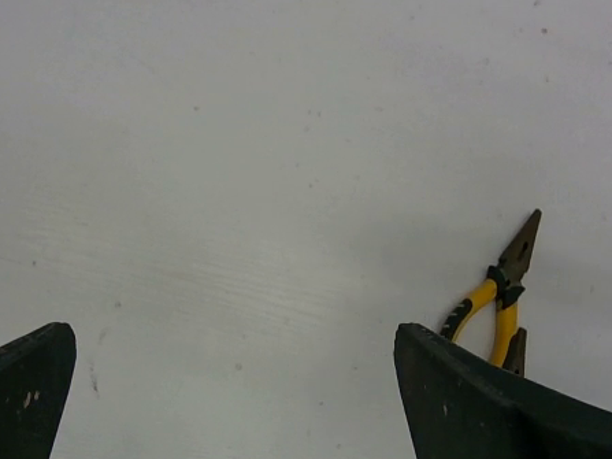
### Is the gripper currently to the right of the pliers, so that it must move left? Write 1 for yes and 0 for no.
0

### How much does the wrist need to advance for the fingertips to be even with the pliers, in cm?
17.0

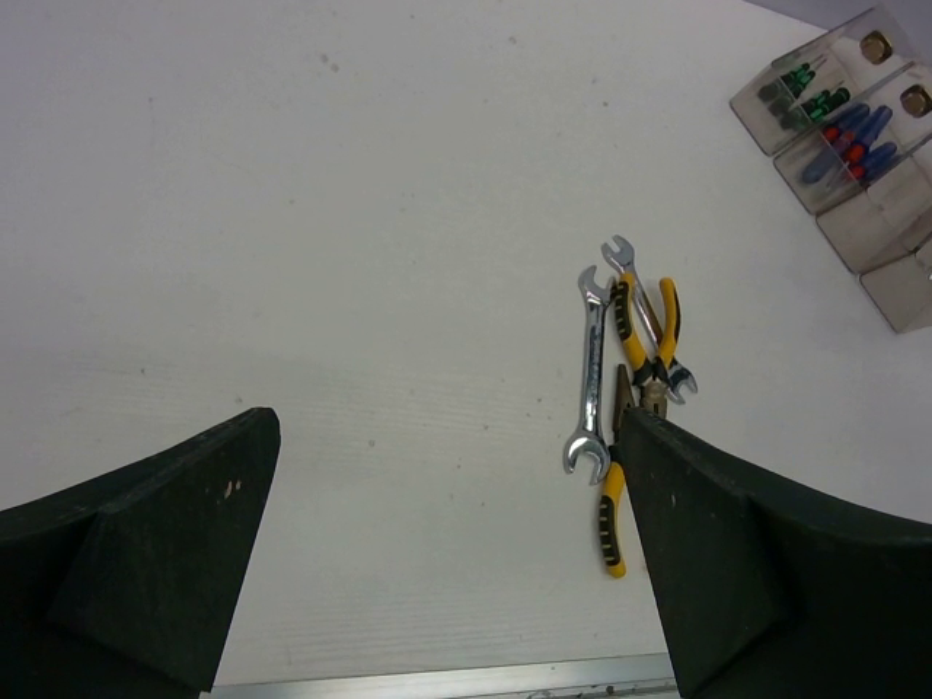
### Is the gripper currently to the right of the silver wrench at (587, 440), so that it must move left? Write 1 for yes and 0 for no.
0

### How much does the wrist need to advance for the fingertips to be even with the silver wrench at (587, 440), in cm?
14.9

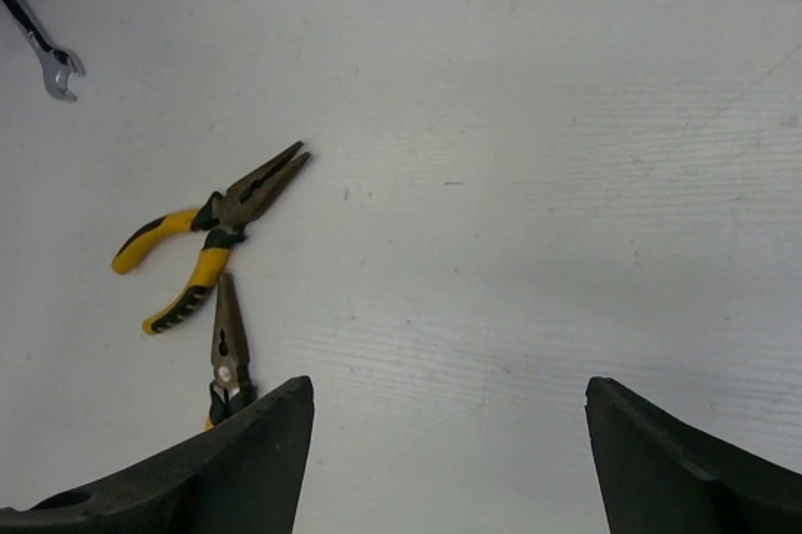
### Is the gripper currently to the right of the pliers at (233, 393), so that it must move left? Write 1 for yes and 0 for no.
1

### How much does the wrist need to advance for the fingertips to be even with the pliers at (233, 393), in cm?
11.0

